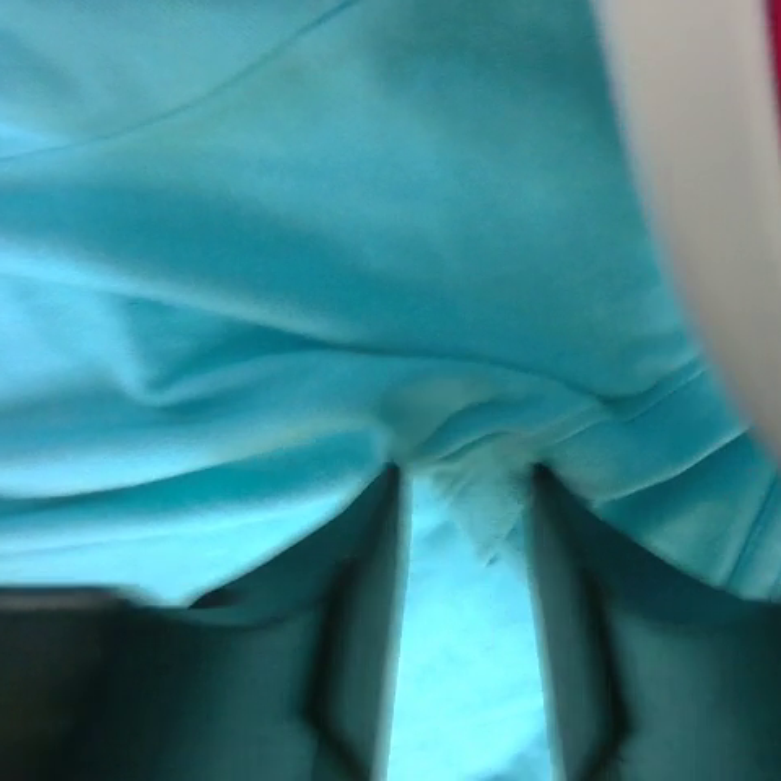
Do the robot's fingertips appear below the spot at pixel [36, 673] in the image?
No
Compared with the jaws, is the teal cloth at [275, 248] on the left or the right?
Left
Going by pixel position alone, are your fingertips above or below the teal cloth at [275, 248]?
Below
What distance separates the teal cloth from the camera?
12.7 centimetres
